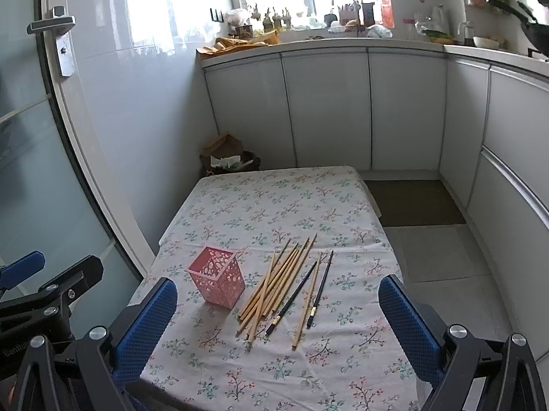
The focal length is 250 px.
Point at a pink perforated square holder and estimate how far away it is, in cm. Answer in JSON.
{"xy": [217, 282], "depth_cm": 41.7}
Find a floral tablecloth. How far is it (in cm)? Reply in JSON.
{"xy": [282, 368], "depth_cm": 35.4}
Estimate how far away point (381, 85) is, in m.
0.996
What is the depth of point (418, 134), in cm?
109.0
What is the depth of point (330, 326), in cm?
40.6
